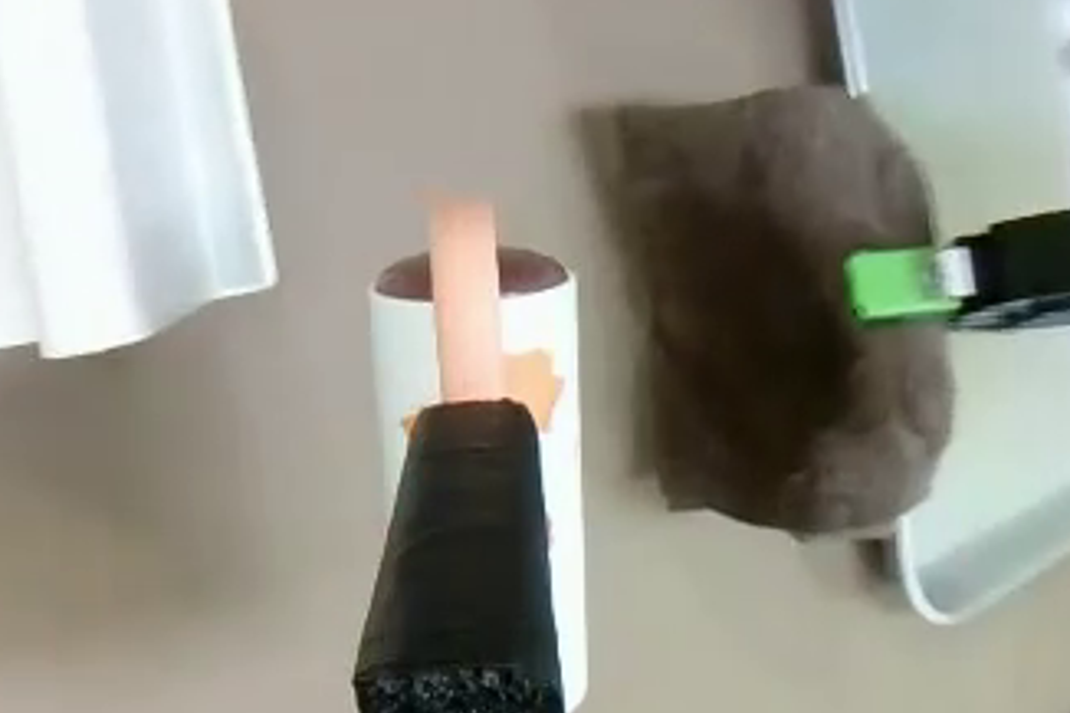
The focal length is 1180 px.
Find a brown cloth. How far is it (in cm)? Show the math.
Location: (799, 418)
Endpoints: (750, 95), (813, 535)
Size in pixels = sqrt((813 - 750)^2 + (535 - 95)^2) = 444 px
True size: about 15.6 cm
Depth = focal length * true size / size in pixels = 1180 * 15.6 / 444 = 41.5 cm
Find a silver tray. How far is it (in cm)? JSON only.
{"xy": [960, 21], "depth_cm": 57.6}
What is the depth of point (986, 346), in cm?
61.8
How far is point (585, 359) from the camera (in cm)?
45.1
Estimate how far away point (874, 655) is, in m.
0.592
